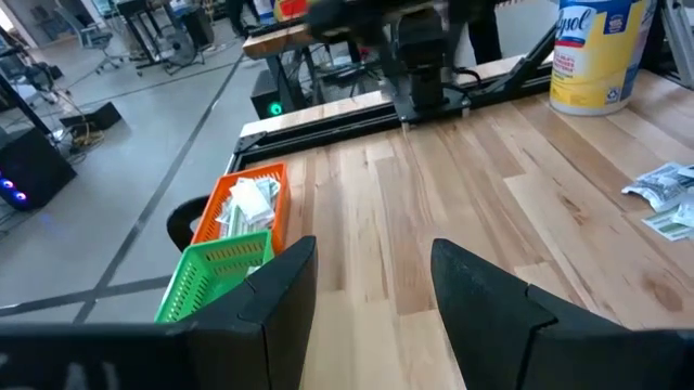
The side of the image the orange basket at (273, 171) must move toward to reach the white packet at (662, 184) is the right.
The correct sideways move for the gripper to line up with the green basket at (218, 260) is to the left.
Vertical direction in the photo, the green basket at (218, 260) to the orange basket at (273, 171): up.
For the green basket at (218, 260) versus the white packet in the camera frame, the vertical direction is down.
